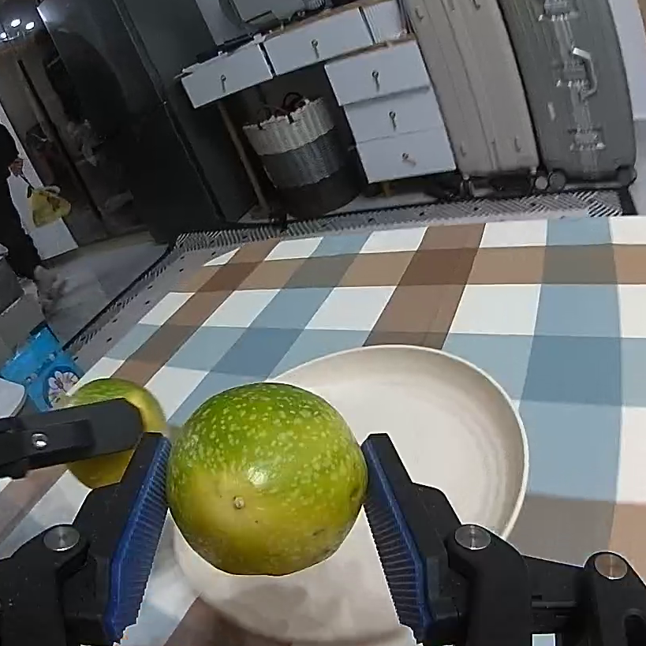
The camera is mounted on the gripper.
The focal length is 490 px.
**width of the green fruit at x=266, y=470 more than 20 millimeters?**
yes

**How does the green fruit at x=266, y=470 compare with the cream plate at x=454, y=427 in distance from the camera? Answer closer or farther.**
closer

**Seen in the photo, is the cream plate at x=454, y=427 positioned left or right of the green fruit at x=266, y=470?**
right

